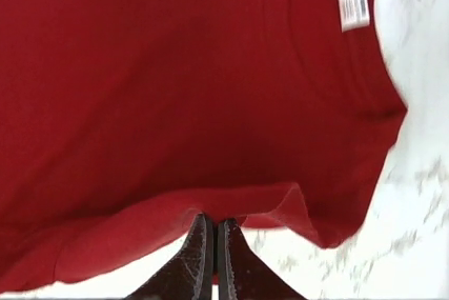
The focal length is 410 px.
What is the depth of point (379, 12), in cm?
31.9
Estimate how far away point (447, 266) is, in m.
0.339
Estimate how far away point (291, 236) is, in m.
0.344
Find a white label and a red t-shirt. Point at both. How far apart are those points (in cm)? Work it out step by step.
White label: at (353, 3), depth ≈ 31.6 cm
Red t-shirt: at (105, 78), depth ≈ 32.7 cm
Gap in the image plane ≈ 20.3 cm
Depth gap = 32.7 - 31.6 = 1.1 cm
Straight-line distance = √(gap in the image plane² + depth gap²) = √(20.3² + 1.1²) = 20.3 cm
